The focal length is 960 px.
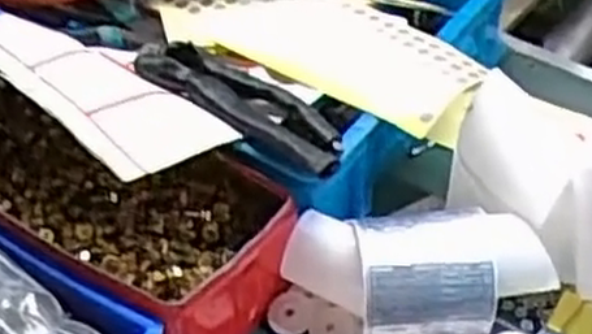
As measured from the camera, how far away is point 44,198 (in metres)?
0.61

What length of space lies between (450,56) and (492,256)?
0.14 metres

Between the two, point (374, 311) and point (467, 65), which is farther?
point (467, 65)

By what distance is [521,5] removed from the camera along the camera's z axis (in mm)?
819

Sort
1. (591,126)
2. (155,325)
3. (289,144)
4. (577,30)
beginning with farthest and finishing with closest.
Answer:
(577,30) → (591,126) → (289,144) → (155,325)

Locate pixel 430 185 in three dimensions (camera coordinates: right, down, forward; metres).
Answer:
(0.095, 0.013, 0.677)

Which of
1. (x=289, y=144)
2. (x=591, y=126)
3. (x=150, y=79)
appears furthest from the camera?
(x=591, y=126)

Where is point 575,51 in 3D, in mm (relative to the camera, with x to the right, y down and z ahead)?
(243, -101, 826)

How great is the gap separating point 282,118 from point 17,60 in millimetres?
169

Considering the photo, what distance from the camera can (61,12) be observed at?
706 mm

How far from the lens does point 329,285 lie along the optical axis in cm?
55.3

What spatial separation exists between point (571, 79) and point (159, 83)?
0.32 m

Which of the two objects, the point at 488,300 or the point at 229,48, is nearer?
the point at 488,300

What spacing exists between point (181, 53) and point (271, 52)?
0.243 ft

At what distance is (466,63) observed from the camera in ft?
1.97

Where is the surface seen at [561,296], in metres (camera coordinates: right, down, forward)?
(0.158, 0.078, 0.565)

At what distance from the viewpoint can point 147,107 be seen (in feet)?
1.92

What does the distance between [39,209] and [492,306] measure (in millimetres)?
278

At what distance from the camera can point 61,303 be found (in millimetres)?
506

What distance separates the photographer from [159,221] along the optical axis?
590 mm

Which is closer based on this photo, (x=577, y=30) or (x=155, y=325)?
(x=155, y=325)

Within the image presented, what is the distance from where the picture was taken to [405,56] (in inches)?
24.42

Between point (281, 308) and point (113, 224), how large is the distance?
0.380 ft
